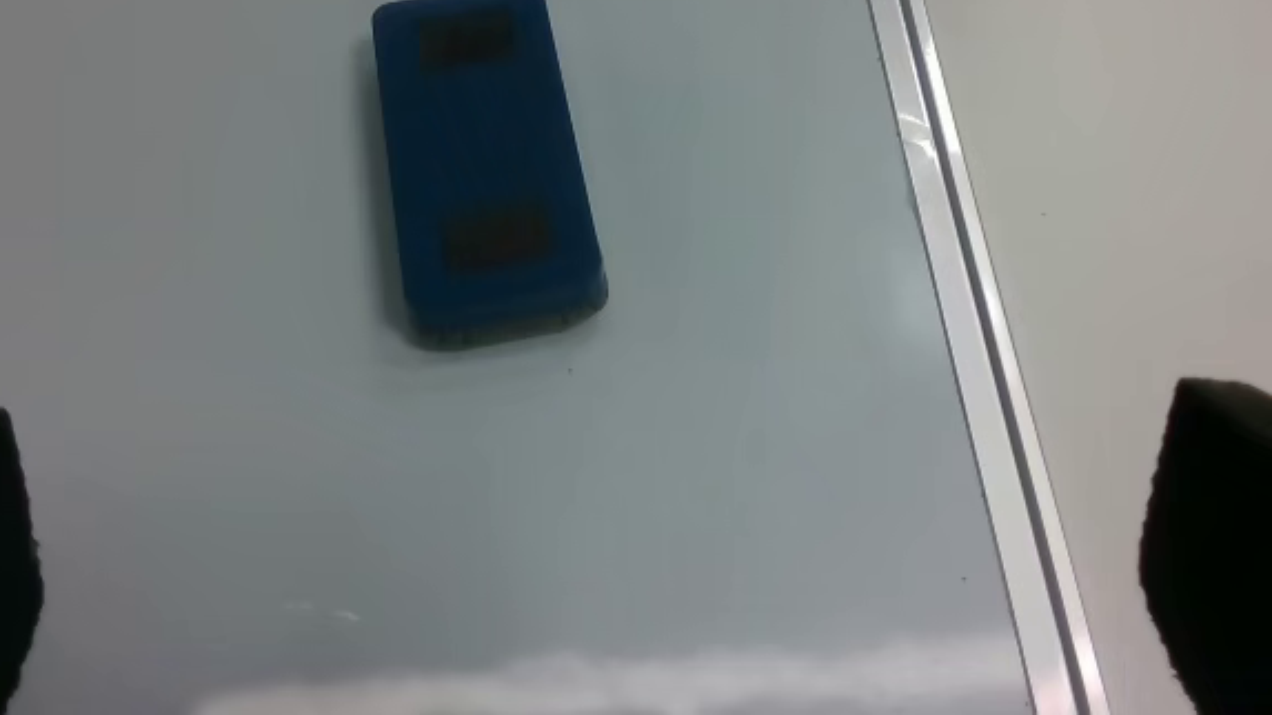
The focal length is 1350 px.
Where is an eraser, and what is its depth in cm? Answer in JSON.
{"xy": [485, 156], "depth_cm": 39.8}
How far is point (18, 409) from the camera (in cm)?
37.7
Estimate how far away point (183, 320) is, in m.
0.395
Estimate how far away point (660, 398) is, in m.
0.378
